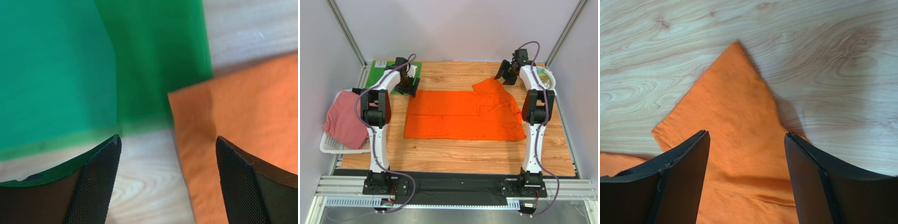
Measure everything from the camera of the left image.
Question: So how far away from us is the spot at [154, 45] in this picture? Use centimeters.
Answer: 12.5 centimetres

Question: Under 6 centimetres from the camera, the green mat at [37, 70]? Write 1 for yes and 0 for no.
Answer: 0

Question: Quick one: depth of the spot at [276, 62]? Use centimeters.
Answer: 12.2 centimetres

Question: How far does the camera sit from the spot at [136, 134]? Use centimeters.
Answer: 15.6 centimetres

